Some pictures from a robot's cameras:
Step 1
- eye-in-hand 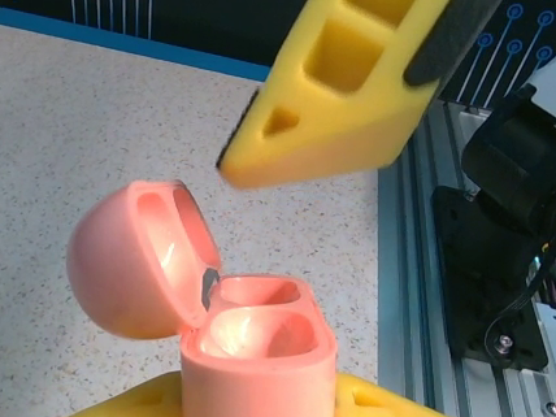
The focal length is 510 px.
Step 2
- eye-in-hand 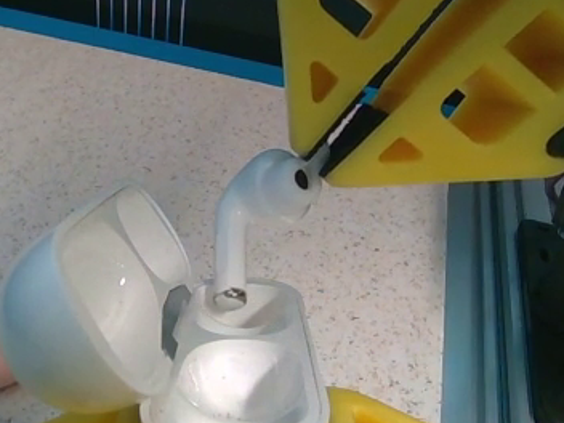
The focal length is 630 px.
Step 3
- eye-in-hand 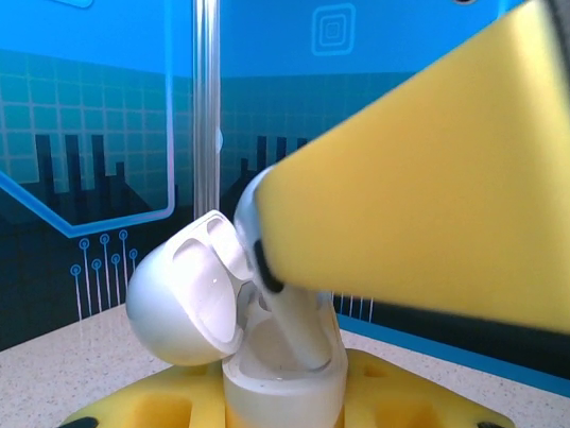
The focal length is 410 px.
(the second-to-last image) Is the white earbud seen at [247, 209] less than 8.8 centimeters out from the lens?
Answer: No
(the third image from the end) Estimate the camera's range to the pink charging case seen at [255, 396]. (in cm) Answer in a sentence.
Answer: It's roughly 5.8 centimeters from the lens.
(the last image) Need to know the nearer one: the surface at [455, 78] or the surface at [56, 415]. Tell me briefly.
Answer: The surface at [455, 78], I think.
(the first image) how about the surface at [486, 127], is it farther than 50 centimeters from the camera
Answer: No
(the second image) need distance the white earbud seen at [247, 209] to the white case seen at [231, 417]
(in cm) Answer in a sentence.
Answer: I'd say 4.9 centimeters.
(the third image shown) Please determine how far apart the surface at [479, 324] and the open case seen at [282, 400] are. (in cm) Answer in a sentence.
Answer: It's about 64.5 centimeters.
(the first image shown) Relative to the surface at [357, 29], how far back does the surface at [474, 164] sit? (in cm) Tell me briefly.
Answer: About 28.7 centimeters.
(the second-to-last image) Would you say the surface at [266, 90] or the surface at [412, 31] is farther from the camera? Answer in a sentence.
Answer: The surface at [266, 90], it's more distant.
